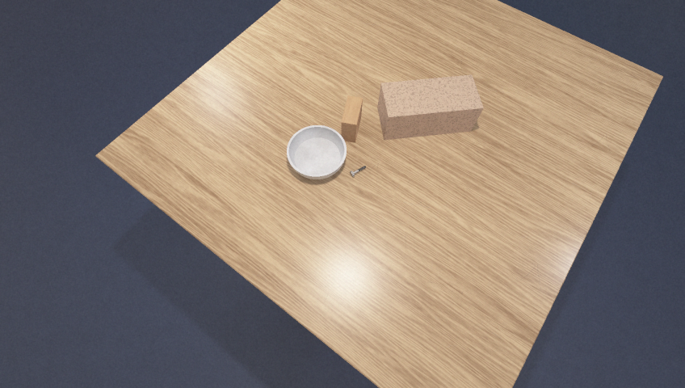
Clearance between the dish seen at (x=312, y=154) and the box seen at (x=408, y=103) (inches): 3.9
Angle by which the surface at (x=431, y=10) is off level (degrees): 0
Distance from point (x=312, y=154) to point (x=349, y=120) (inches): 4.6
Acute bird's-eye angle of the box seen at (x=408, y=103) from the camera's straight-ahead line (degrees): 82
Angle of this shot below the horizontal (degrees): 65
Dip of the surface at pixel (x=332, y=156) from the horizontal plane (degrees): 0
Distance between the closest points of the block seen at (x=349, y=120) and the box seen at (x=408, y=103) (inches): 1.7
